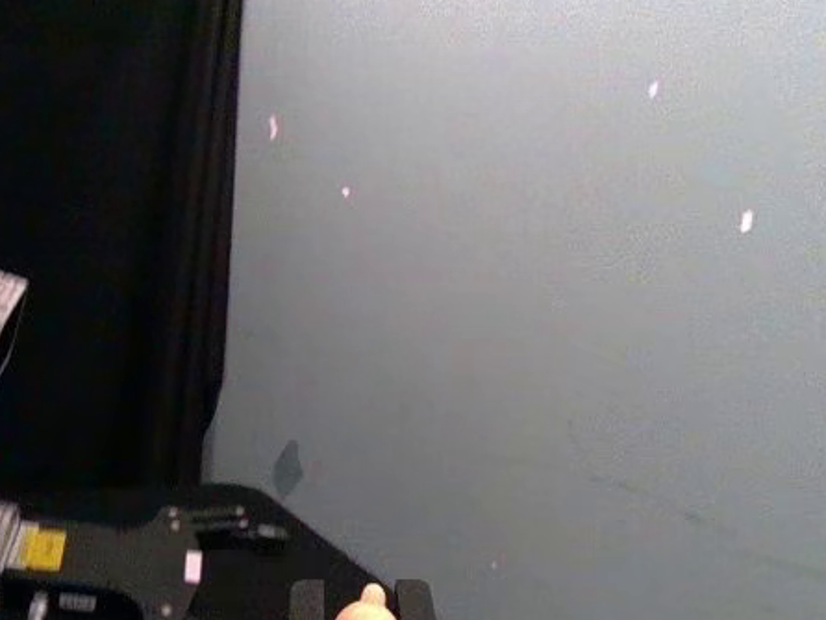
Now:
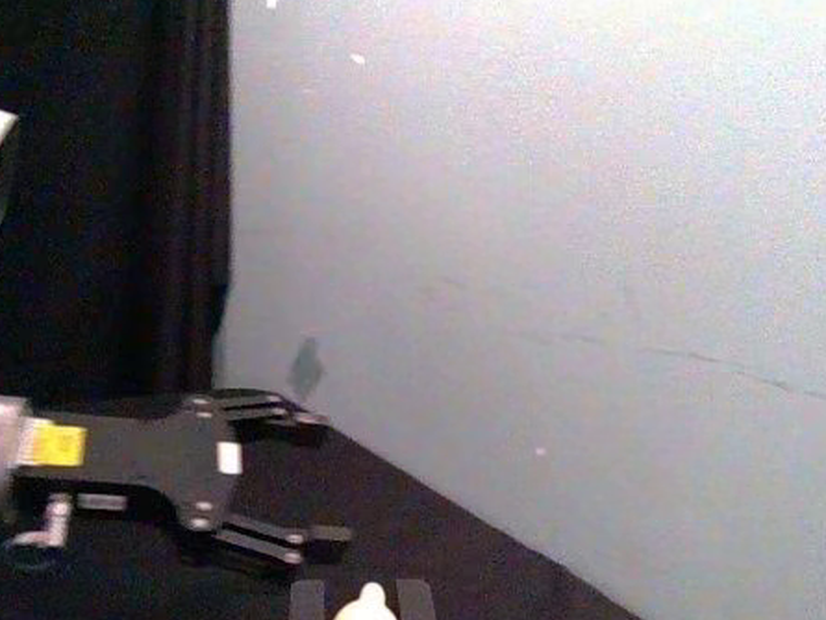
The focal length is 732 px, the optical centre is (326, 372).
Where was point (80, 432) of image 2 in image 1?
[62, 538]
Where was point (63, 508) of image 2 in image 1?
[43, 606]
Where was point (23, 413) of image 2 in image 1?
[13, 520]
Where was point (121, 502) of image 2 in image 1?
[92, 603]
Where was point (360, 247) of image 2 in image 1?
[339, 360]
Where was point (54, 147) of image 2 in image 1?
[67, 252]
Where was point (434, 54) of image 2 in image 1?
[409, 198]
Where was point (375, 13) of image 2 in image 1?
[360, 156]
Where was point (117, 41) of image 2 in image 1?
[132, 161]
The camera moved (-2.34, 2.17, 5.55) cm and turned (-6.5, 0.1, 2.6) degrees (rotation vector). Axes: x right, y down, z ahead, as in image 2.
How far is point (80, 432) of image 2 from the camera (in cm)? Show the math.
Match in image 1: (62, 538)
Lens distortion: small
Corrected for the turn = (62, 538) rotated by (6.5, -0.1, -2.6) degrees = (72, 464)
Disparity in y = 464 - 432 = 32 px
Pixels from centre = 464 - 372 = 92 px
Depth = (focal length · move down - pixels from centre · move ahead) / disparity = (732 · 2.17 - 92 · 5.55) / 32 = (1588.44 - 510.6) / 32 = 1077.84 / 32 = 33.7 cm
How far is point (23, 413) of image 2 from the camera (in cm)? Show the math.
Match in image 1: (13, 520)
Lens distortion: small
Corrected for the turn = (13, 520) rotated by (6.5, -0.1, -2.6) degrees = (22, 449)
Disparity in y = 449 - 413 = 36 px
Pixels from centre = 449 - 372 = 77 px
Depth = (focal length · move down - pixels from centre · move ahead) / disparity = (732 · 2.17 - 77 · 5.55) / 36 = (1588.44 - 427.35) / 36 = 1161.09 / 36 = 32.3 cm
